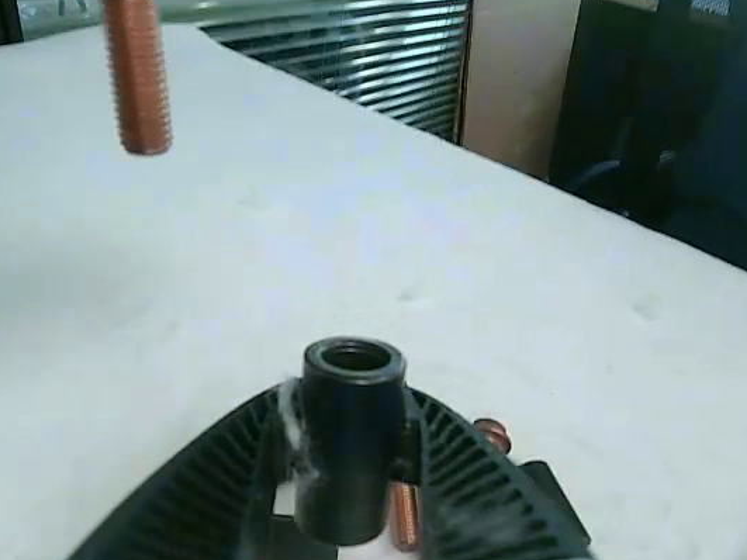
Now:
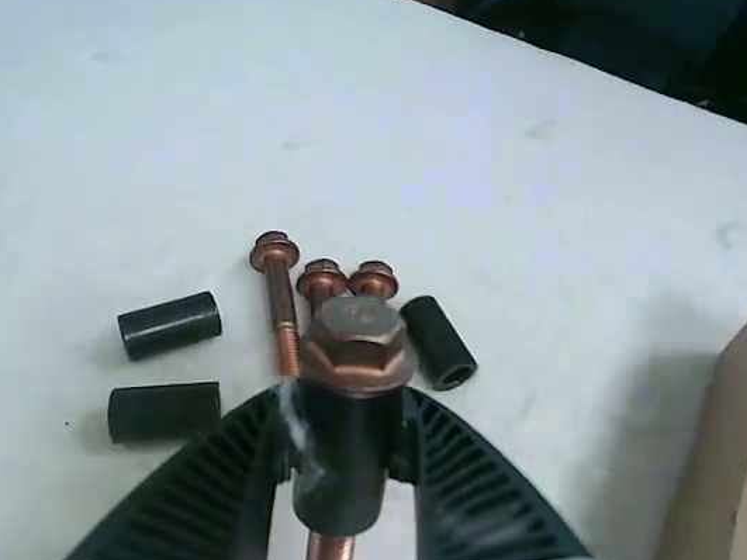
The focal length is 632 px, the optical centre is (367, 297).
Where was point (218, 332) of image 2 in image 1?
hidden
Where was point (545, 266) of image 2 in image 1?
[656, 442]
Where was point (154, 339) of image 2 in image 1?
hidden
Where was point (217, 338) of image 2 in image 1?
hidden
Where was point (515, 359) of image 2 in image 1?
[628, 536]
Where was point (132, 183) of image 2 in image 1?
[270, 321]
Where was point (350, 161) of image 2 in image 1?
[465, 318]
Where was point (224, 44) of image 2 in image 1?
[356, 205]
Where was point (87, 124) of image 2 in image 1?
[236, 265]
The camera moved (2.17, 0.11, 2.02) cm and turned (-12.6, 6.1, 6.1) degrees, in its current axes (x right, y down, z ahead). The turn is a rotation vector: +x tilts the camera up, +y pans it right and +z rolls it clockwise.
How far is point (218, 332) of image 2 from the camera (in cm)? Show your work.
In image 1: hidden, so can't triangulate
Estimated depth ~ 24.1 cm
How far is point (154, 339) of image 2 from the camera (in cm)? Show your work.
In image 1: hidden, so can't triangulate
Estimated depth ~ 22.6 cm
